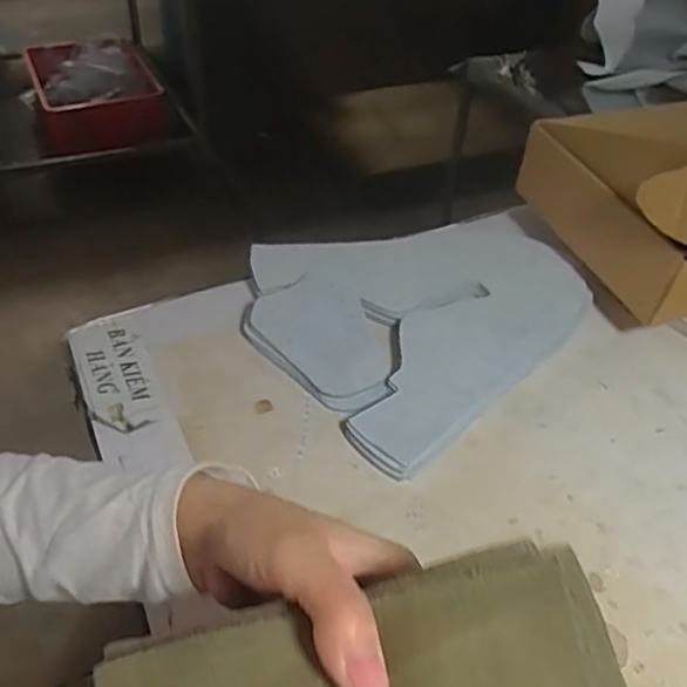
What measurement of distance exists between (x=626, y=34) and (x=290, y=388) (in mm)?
1365

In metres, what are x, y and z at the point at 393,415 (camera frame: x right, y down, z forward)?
(0.035, 0.051, 0.473)

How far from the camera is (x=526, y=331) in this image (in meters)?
0.55

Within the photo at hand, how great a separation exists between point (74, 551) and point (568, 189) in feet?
1.58

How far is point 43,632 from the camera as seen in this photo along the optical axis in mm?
1226

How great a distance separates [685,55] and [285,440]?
1.35 meters

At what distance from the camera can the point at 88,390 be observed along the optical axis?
49.7 cm

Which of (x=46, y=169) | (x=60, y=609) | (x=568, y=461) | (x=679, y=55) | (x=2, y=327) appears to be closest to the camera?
(x=568, y=461)

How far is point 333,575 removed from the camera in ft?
0.68

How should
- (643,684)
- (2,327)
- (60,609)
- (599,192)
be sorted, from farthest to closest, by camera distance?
1. (2,327)
2. (60,609)
3. (599,192)
4. (643,684)

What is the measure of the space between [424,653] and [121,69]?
9.314ft

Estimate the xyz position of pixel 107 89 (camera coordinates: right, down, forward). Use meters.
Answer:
(-0.881, -0.946, 2.485)

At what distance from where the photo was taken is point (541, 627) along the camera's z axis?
0.19 metres

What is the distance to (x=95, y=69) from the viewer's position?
102.22 inches

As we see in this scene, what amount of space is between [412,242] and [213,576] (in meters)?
0.41

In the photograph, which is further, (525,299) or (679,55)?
(679,55)

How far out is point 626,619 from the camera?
0.39m

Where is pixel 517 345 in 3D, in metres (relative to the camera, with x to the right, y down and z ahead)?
(0.141, 0.001, 0.540)

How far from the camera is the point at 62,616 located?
123.4 centimetres

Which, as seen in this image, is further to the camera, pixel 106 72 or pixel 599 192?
pixel 106 72

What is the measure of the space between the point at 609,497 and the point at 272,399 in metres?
0.25

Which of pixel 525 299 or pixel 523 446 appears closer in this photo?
pixel 523 446

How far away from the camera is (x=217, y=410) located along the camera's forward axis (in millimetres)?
486
